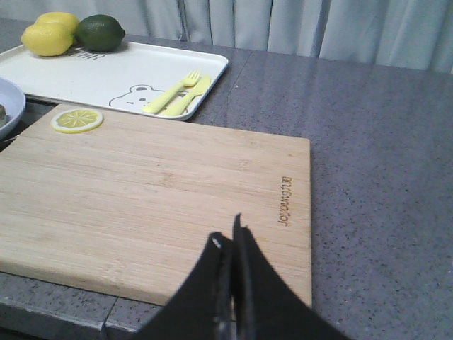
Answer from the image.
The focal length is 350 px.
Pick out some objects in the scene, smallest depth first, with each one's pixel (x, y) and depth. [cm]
- wooden cutting board: [127, 206], 31.4 cm
- lemon slice: [82, 120], 42.9 cm
- yellow knife: [178, 108], 49.0 cm
- yellow fork: [192, 78], 58.1 cm
- white tray: [126, 78], 58.1 cm
- yellow lemon: [43, 39], 60.9 cm
- yellow lemon: [71, 20], 66.0 cm

